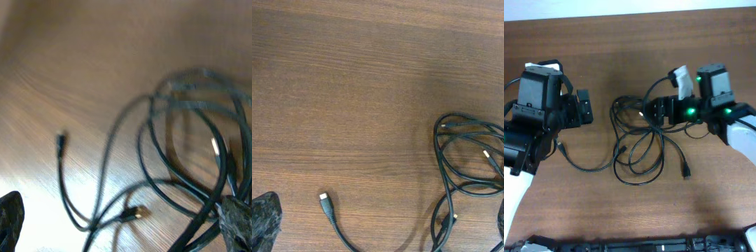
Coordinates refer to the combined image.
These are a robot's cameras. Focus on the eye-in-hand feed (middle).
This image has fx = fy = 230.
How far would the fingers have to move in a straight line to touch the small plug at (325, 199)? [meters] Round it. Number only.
0.27

